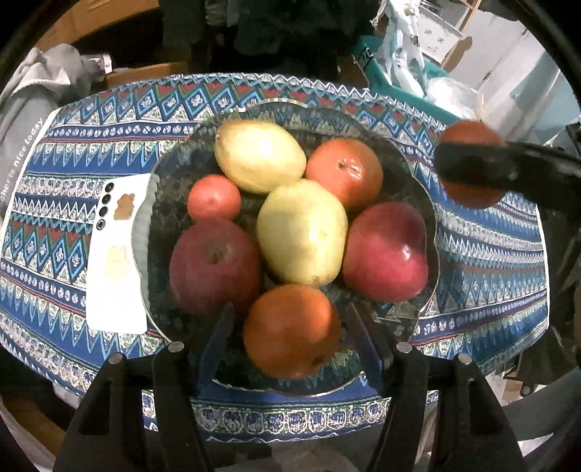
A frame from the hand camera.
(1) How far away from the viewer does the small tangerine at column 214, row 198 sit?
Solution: 16.4 centimetres.
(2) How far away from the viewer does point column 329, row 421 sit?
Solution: 14.3 centimetres.
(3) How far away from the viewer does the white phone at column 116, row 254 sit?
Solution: 16.3 centimetres.
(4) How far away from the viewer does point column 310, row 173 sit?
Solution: 17.7 centimetres.
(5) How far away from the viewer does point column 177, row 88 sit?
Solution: 20.8 centimetres.
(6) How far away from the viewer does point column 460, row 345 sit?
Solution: 18.5 centimetres.
